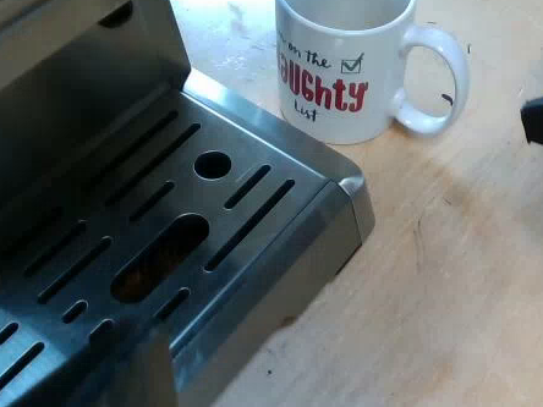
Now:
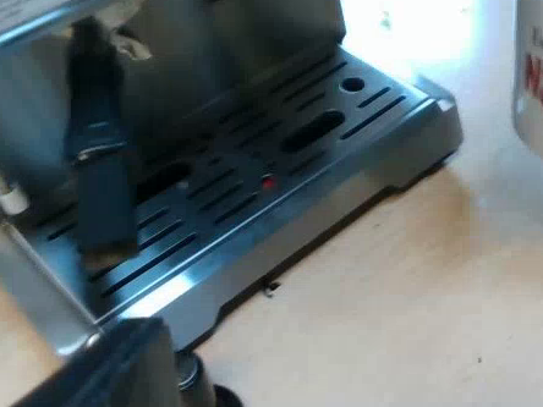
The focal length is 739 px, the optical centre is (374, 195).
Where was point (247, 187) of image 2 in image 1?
hidden
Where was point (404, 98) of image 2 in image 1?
[292, 184]
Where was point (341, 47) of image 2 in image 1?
[186, 96]
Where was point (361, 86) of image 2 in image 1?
[226, 167]
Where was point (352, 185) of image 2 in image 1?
[234, 340]
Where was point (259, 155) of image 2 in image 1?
[81, 314]
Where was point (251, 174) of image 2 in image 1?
[70, 353]
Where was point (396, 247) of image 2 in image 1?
[303, 406]
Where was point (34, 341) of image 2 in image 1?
out of view
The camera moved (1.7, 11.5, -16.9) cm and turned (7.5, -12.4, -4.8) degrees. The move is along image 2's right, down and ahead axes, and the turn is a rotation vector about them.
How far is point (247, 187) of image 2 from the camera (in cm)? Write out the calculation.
Same point in image 1: hidden, so can't triangulate
Depth ≈ 48.7 cm
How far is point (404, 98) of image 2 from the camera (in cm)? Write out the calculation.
Same point in image 1: (292, 184)
Lens distortion: small
Corrected for the turn = (292, 184) rotated by (-7.5, 12.4, 4.8) degrees = (450, 281)
Shift in y = 281 − 98 = 183 px
Pixels from centre = 281 − 195 = 86 px
Depth = (focal length × move down − pixels from centre × move ahead) ÷ shift = (739 × 11.5 − 86 × (-16.9)) ÷ 183 = (8498.5 − (-1453.4)) ÷ 183 = 9951.9 ÷ 183 = 54.4 cm
